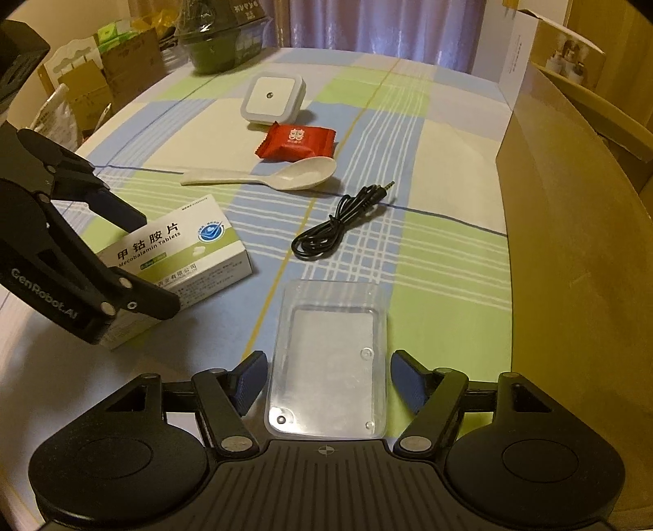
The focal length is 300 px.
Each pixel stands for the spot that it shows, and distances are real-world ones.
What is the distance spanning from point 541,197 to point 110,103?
1.250 m

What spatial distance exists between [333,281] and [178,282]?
0.324 feet

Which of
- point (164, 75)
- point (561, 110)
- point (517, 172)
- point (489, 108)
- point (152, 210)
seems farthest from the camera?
point (164, 75)

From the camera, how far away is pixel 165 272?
17.4cm

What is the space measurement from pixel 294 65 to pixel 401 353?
523 millimetres

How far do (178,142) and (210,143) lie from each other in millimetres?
48

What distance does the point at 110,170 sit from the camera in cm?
28.8

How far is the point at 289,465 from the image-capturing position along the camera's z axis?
52 mm

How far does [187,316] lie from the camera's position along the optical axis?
0.187 metres

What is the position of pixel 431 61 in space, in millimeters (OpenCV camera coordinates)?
(483, -1010, 1063)

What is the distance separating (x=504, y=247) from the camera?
0.720 feet

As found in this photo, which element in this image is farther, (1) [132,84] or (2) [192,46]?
(1) [132,84]

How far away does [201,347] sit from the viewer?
6.91 inches

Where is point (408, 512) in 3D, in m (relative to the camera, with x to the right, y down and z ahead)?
(0.014, 0.038, 0.039)

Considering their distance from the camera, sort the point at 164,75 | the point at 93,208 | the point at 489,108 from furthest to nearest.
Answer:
1. the point at 164,75
2. the point at 489,108
3. the point at 93,208

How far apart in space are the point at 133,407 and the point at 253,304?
12.4 centimetres

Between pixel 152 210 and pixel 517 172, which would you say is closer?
pixel 517 172

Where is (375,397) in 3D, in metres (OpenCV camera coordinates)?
(0.028, 0.063, 0.160)

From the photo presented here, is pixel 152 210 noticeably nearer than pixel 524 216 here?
No

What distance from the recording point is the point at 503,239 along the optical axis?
0.735 ft

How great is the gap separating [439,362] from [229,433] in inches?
5.60

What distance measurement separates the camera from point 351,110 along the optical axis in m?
0.333

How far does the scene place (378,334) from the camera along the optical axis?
181 millimetres
